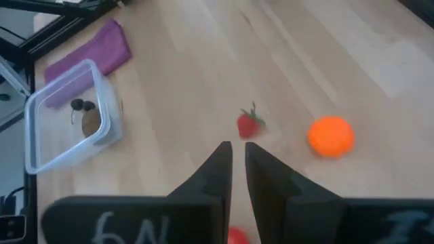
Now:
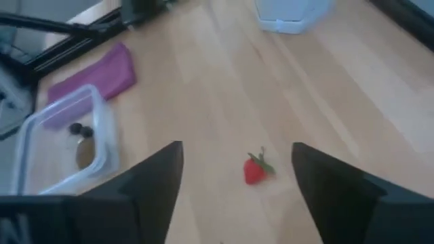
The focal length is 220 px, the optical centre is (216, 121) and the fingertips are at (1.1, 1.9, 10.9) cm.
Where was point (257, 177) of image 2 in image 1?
[250, 129]
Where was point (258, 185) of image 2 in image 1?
[252, 138]
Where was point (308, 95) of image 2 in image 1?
[294, 55]
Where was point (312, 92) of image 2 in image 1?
[297, 52]
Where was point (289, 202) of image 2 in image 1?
[280, 150]
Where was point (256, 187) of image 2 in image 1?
[250, 139]
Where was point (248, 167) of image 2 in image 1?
[241, 121]
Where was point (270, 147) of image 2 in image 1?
[262, 105]
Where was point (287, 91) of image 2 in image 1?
[275, 53]
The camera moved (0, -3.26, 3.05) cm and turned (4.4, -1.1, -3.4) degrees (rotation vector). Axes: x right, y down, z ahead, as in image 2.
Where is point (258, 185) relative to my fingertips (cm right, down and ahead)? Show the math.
Match in image 1: (252, 138)
Lens distortion: small
With the camera's turn undone = (252, 138) rotated by (-4.4, 1.1, 3.4) degrees = (255, 157)
Disparity in y = 157 − 185 = -28 px
Pixels from centre = 157 − 121 = 36 px
Depth = (focal length × move down − pixels from centre × move ahead) ÷ disparity = (220 × (-3.26) − 36 × 3.05) ÷ (-28) = (-717.2 − 109.8) ÷ (-28) = -827 ÷ (-28) = 29.5 cm
Right of the camera = (x − centre x) × depth ÷ focal length = (258 − 216) × 29.5 ÷ 220 = 5.6 cm
Down from the camera = (y − centre y) × depth ÷ focal length = (185 − 121) × 29.5 ÷ 220 = 8.6 cm
From the fingertips = (right, down, depth) − fingertips = (5.6, 8.6, 29.5) − (1.1, 1.9, 10.9) = (4.5, 6.7, 18.6) cm
Between the fingers? no
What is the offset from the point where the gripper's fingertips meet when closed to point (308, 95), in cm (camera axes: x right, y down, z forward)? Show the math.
Match in image 1: (294, 55)
Lens distortion: small
With the camera's turn undone = (294, 55) rotated by (-4.4, 1.1, 3.4) degrees = (301, 77)
Disparity in y = 77 − 95 = -18 px
Pixels from centre = 77 − 121 = -44 px
Depth = (focal length × move down − pixels from centre × move ahead) ÷ disparity = (220 × (-3.26) − (-44) × 3.05) ÷ (-18) = (-717.2 − (-134.2)) ÷ (-18) = -583 ÷ (-18) = 32.4 cm
Right of the camera ≈ 13.7 cm
Down from the camera ≈ -3.9 cm
From the fingertips = (right, down, depth) − fingertips = (13.7, -3.9, 32.4) − (1.1, 1.9, 10.9) = (12.6, -5.8, 21.5) cm
Between the fingers? no
